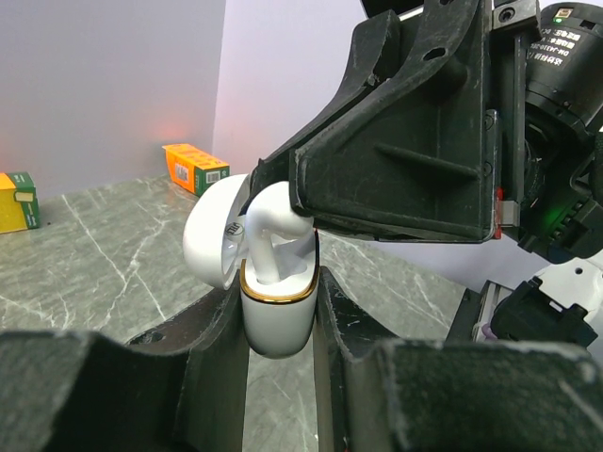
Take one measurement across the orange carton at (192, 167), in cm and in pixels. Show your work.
Physical size ≈ 9.3 cm
Edges: (183, 187), (201, 150)
Size in pixels = √((201 − 183)² + (187 − 150)²) = 41 px
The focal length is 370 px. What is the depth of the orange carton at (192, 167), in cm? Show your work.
Distance from the camera = focal length × physical size / size in pixels = 370 × 9.3 / 41 = 83.9 cm
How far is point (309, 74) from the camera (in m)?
0.76
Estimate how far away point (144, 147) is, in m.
0.81
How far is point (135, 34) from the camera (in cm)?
68.2
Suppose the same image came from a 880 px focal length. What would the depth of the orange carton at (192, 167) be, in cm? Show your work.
Distance from the camera = focal length × physical size / size in pixels = 880 × 9.3 / 41 = 199.6 cm
